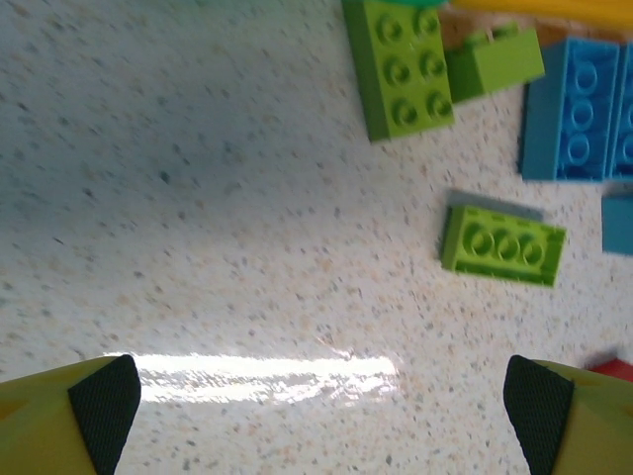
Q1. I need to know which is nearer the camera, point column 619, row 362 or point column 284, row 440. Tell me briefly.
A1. Pretty sure it's point column 284, row 440.

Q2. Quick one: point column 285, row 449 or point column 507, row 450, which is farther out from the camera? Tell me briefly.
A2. Point column 507, row 450.

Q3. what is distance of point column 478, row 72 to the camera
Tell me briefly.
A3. It's about 14.9 centimetres away.

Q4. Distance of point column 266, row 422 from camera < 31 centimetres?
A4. yes

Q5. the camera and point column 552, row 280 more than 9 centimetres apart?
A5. yes

